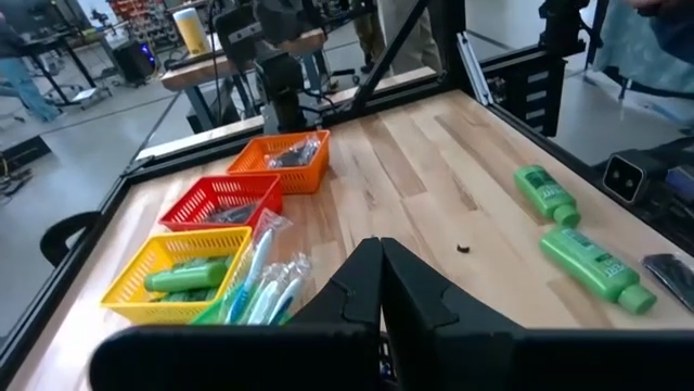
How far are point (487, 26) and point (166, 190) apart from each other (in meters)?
3.68

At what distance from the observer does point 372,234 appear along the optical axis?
467 millimetres

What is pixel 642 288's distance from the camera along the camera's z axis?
0.987ft

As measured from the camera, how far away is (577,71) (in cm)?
263.5

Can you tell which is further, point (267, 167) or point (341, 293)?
point (267, 167)

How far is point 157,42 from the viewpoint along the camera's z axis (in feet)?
17.55

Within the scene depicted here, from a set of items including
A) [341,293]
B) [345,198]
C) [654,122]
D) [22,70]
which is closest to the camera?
[341,293]

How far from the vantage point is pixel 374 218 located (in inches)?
19.29

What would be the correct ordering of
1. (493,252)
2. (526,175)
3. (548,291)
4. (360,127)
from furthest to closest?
1. (360,127)
2. (526,175)
3. (493,252)
4. (548,291)

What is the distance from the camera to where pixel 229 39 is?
47.5 centimetres

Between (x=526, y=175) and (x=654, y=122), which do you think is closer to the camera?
(x=526, y=175)

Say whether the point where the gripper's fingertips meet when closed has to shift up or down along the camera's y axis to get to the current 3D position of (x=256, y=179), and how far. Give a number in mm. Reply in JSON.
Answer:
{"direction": "up", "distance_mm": 49}

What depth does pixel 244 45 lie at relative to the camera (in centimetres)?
49.2

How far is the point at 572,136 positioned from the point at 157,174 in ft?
7.20

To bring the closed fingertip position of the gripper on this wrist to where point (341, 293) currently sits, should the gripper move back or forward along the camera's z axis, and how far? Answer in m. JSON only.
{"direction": "back", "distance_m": 0.040}

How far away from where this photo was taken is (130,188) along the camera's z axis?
2.467 feet

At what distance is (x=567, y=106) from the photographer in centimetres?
233.9

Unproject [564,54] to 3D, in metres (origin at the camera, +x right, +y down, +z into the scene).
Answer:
(0.468, -0.312, 0.755)

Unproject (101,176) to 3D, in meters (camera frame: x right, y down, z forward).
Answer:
(-2.285, -0.206, 3.213)

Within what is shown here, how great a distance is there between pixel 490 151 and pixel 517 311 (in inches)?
11.46

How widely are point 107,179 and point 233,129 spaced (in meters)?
2.94

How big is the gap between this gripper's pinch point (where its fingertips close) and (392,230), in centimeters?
35.6

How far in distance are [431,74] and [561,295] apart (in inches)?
24.24

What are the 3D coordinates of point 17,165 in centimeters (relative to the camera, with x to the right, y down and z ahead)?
(-356.6, -35.7, 374.5)

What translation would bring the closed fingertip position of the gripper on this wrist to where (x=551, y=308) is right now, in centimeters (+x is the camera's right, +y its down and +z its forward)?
(18.0, 8.4, 21.7)

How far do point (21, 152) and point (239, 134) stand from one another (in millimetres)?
4468
